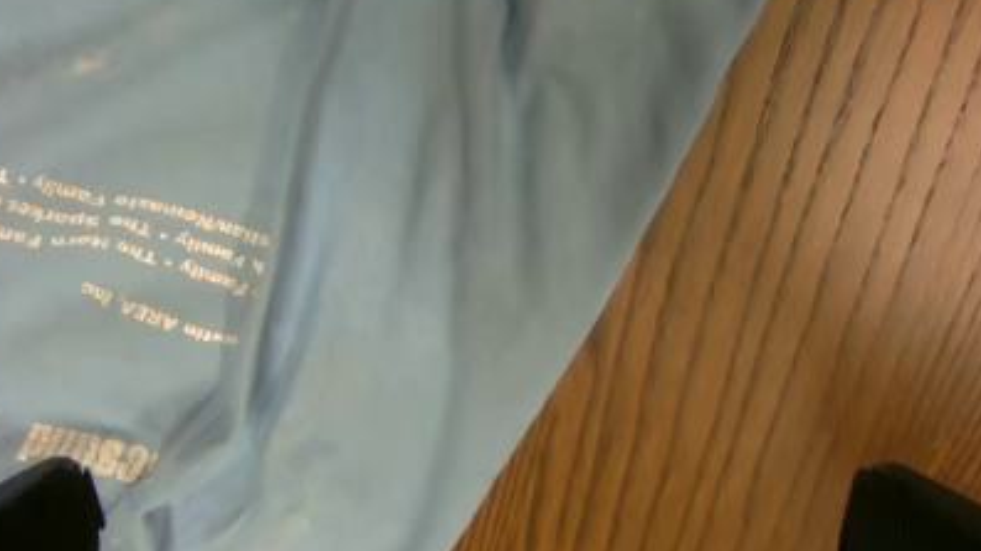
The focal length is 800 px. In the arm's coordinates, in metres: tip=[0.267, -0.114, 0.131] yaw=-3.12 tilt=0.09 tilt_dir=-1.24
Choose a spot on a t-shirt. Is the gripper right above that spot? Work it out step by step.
T-shirt: pixel (171, 208)
Where the gripper would land: (487, 167)
Offset right in the image ≈ -0.093 m
Offset up in the image ≈ -0.014 m
Image right, in the arm's axes = (cos(yaw), sin(yaw)) = (cos(-3.12), sin(-3.12)) = (-1.000, -0.022)
Image up, in the arm's axes = (-sin(yaw), cos(yaw)) = (0.022, -1.000)
Move = offset right × image right + offset up × image up = -0.093 × (-1.000, -0.022) + (-0.014) × (0.022, -1.000) = (0.093, 0.016) m
New position = tip + move = (0.267, -0.114) + (0.093, 0.016) = (0.360, -0.098) m
Distance to move = √(0.093² + 0.016²) = 0.094 m
Lined up (within 0.02 m)? 0.094 ≥ 0.02, so no
